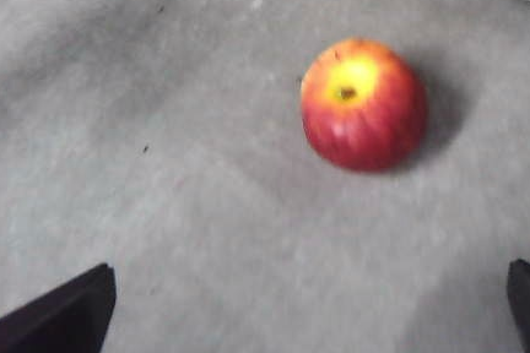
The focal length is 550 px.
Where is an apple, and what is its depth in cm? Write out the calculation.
Position in the image: (363, 98)
Edges: (363, 39), (363, 169)
Size in pixels = 169 - 39 = 130 px
Physical size ≈ 7.3 cm
Depth = focal length × physical size / size in pixels = 550 × 7.3 / 130 = 30.9 cm
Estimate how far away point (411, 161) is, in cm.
33.9
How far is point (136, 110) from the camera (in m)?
0.420
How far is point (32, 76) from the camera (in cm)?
46.9
